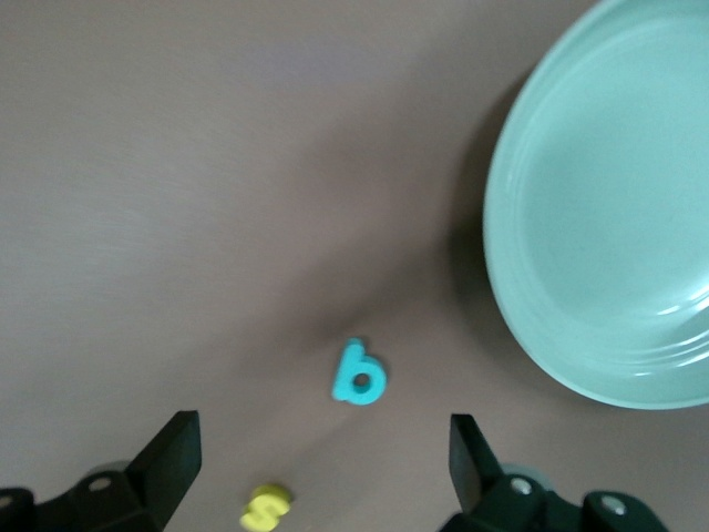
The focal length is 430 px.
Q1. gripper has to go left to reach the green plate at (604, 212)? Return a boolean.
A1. false

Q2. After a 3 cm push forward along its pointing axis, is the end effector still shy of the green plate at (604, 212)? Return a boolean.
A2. true

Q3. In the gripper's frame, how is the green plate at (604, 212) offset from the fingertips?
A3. right by 13.1 cm, then up by 8.1 cm, then forward by 5.2 cm

